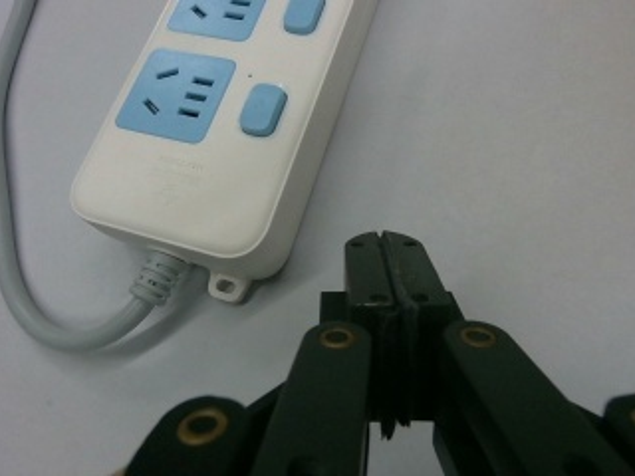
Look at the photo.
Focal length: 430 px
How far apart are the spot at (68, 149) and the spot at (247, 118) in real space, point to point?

approx. 9.6 centimeters

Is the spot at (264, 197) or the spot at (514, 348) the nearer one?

the spot at (514, 348)

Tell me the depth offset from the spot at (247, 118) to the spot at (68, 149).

approx. 4.8 centimeters

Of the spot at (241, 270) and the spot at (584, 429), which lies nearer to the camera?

the spot at (584, 429)

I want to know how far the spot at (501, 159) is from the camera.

approx. 15.4 centimeters

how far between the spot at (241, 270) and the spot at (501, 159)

approx. 10.1 centimeters

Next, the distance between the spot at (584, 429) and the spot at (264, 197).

approx. 10.2 centimeters

